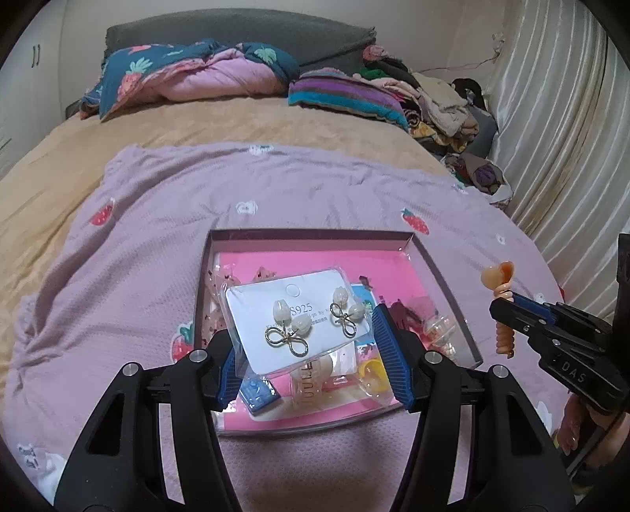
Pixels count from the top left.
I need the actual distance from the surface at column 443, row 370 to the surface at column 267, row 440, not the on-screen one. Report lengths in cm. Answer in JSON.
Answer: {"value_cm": 17.7}
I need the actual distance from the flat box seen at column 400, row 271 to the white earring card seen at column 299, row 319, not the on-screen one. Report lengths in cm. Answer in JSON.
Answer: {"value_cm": 27.3}
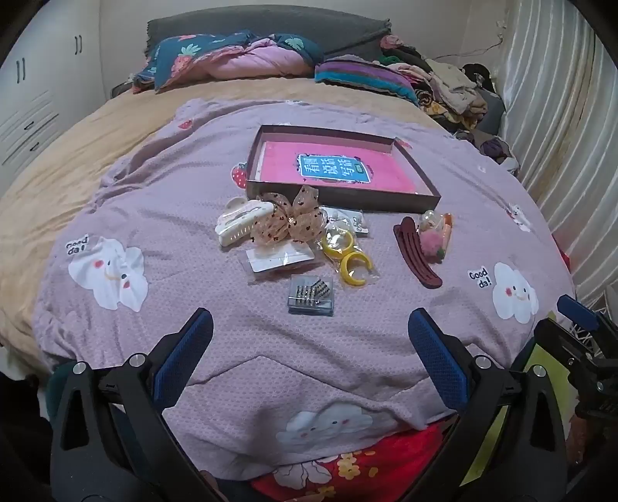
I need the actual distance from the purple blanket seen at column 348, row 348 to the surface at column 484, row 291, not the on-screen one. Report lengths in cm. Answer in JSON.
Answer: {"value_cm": 22.2}
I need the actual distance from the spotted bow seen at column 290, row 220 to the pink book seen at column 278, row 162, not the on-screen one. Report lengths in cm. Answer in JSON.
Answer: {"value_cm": 18.2}
